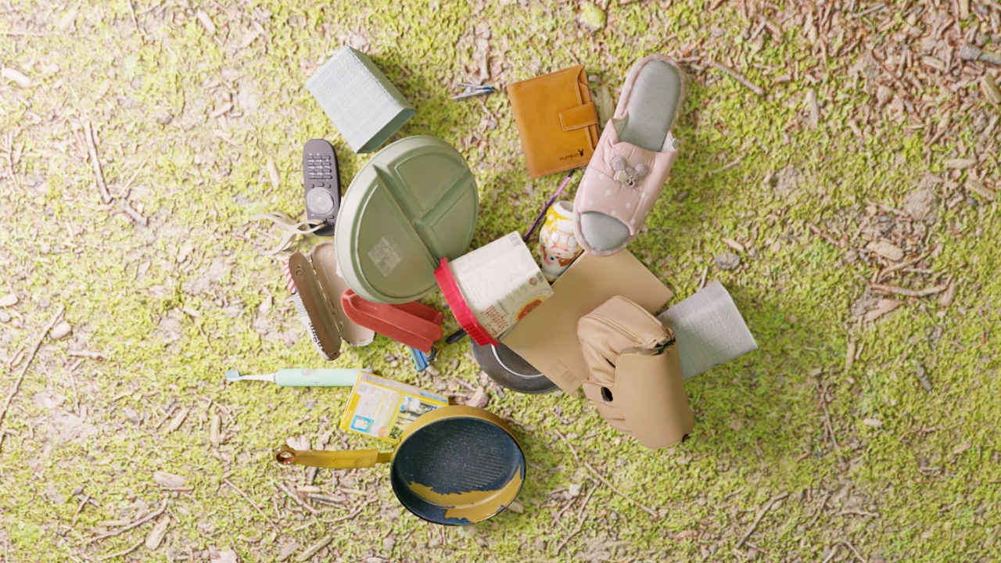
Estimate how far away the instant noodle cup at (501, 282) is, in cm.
95.3
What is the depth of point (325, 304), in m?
0.971
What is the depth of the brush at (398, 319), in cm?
99.2
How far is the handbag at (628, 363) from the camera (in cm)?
95.8
